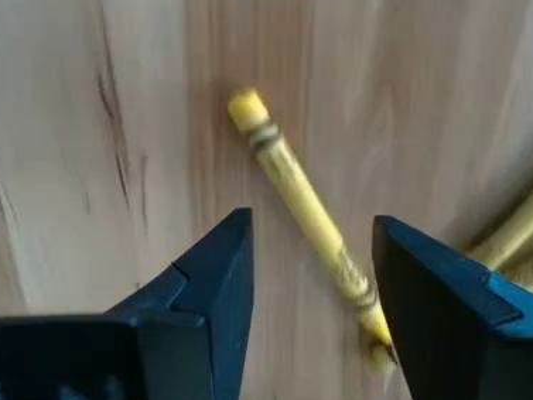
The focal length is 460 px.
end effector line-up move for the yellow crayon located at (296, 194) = 7 mm to the left and 1 mm up.
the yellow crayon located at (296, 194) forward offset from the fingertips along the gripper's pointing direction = 18 mm.
